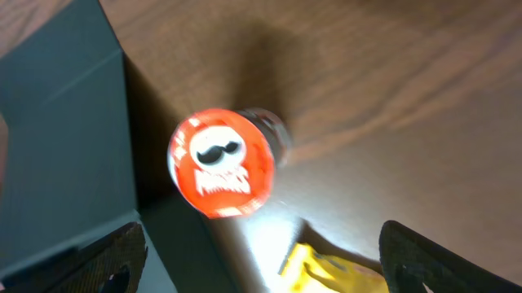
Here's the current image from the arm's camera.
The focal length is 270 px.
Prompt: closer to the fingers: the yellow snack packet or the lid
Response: the lid

